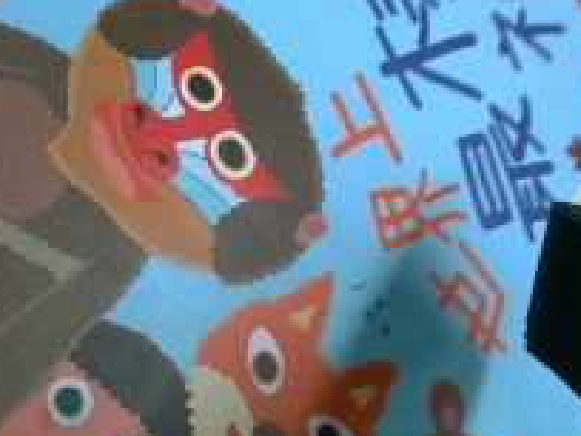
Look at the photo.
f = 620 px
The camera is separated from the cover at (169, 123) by 8.4 cm.
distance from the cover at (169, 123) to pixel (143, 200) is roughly 1.2 cm
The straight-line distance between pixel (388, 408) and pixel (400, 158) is 4.0 cm.
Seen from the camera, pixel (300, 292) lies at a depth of 9.1 cm.
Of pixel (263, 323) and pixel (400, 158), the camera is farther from pixel (400, 158).
